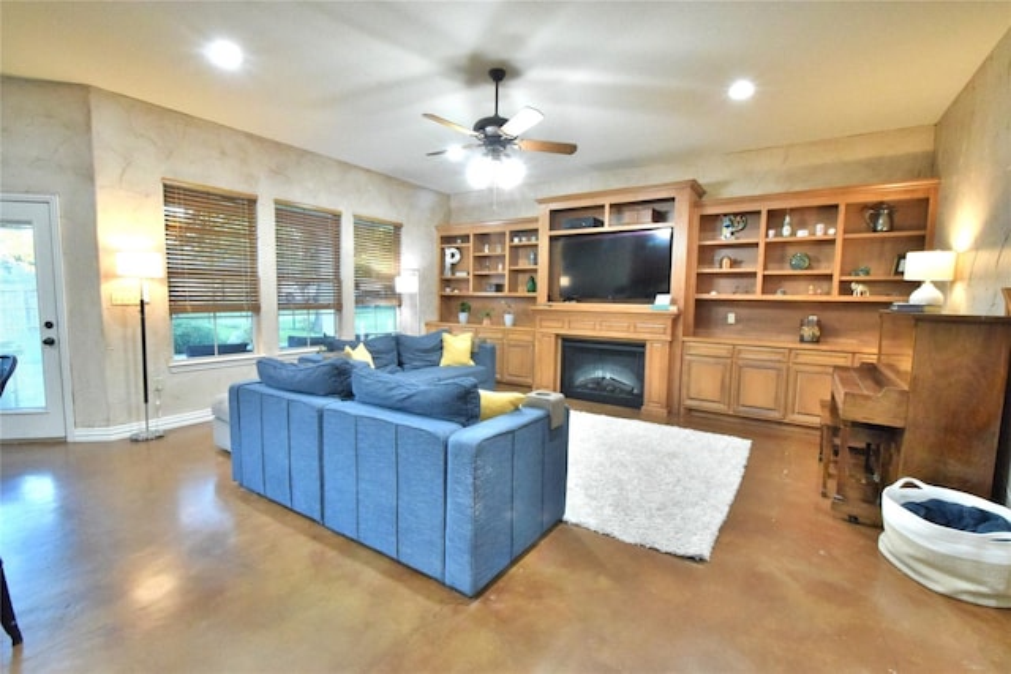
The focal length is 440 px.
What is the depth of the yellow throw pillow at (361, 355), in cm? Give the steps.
Edges: (343, 351), (374, 362)
Real size ≈ 35.0 cm
Size in pixels = sqrt((374 - 343)^2 + (362 - 351)^2) = 33 px
Distance from the camera = focal length * real size / size in pixels = 440 * 35.0 / 33 = 466.7 cm
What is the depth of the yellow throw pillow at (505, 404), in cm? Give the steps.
Edges: (479, 401), (525, 401)
Real size ≈ 24.4 cm
Size in pixels = 525 - 479 = 46 px
Distance from the camera = focal length * real size / size in pixels = 440 * 24.4 / 46 = 233.4 cm
